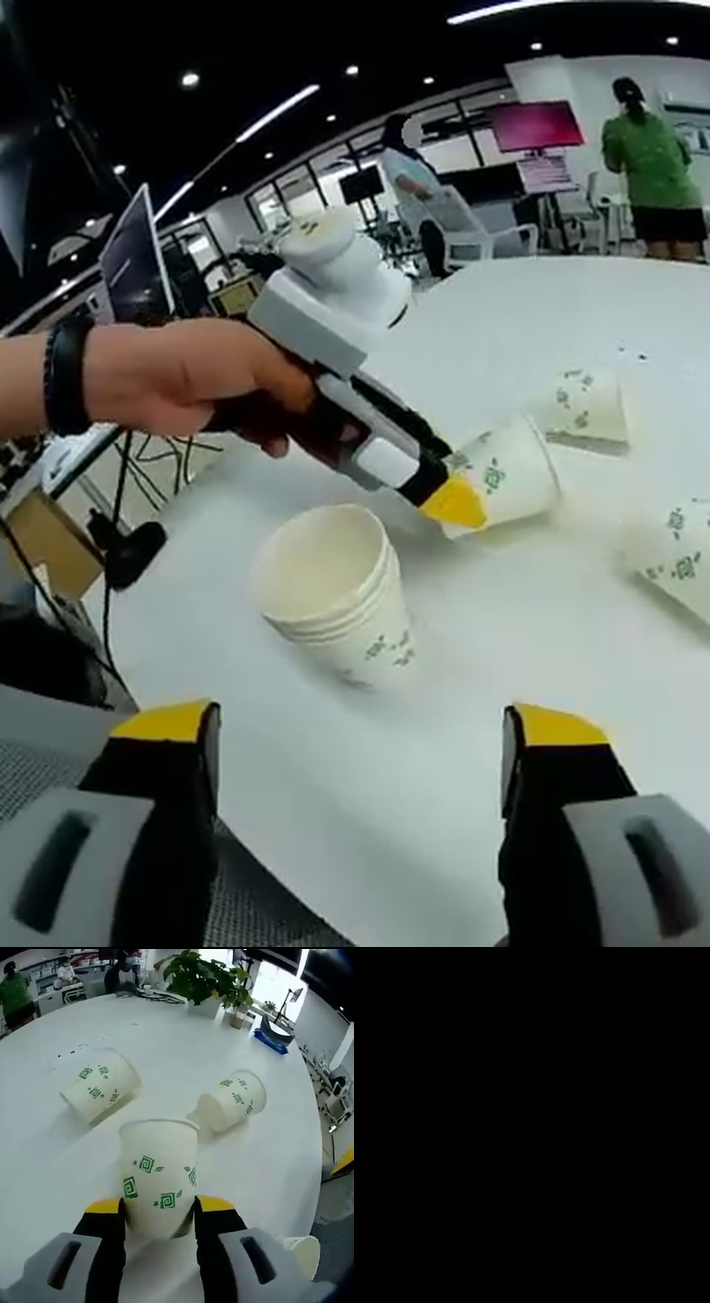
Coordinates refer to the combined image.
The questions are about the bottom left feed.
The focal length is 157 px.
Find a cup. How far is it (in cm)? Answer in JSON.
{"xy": [157, 1173], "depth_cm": 9.5}
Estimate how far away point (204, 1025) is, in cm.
44.5
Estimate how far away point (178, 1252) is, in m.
0.12
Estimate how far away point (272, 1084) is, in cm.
30.6
